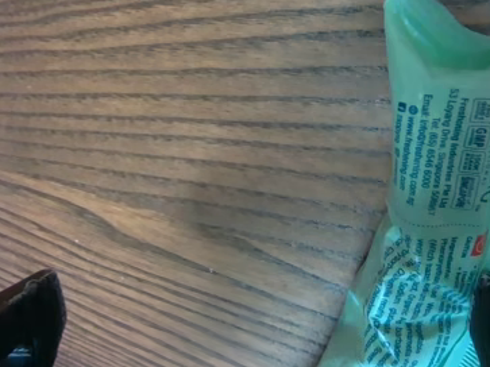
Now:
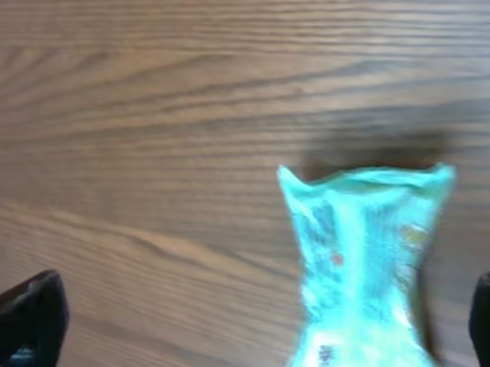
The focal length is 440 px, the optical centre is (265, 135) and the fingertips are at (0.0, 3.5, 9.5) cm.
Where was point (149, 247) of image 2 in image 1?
[93, 221]
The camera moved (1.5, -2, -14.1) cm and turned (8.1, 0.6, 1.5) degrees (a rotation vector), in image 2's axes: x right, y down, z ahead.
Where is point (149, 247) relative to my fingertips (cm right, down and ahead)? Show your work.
In image 1: (93, 221)
Lens distortion: small
Without the rotation = (93, 221) rotated by (-8.1, -0.6, -1.5) degrees = (84, 293)
Disparity in x = 84 - 149 = -65 px
Pixels from centre = 84 - 265 = -181 px
Depth = (focal length × move right - pixels from centre × move ahead) / disparity = (440 × 1.5 - (-181) × (-14.1)) / (-65) = (660 - 2552.1) / (-65) = -1892.1 / (-65) = 29.1 cm
Right of the camera ≈ -7.8 cm
Down from the camera ≈ 7.5 cm
From the fingertips = (right, down, depth) - fingertips = (-7.8, 7.5, 29.1) - (0.0, 3.5, 9.5) = (-7.8, 4.0, 19.6) cm
Would closing now pinch that exact spot? no
